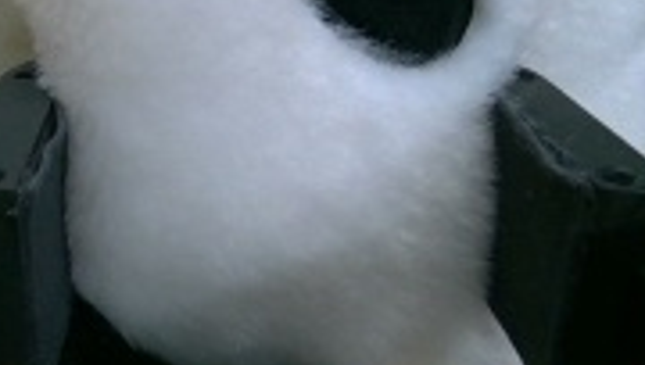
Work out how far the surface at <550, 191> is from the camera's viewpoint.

~0.081 metres

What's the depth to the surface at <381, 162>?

~0.103 metres

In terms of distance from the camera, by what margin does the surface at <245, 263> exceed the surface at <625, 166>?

~0.022 metres

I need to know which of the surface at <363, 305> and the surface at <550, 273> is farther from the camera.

the surface at <363, 305>

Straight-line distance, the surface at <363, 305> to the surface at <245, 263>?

~0.018 metres

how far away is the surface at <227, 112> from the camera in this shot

~0.098 metres

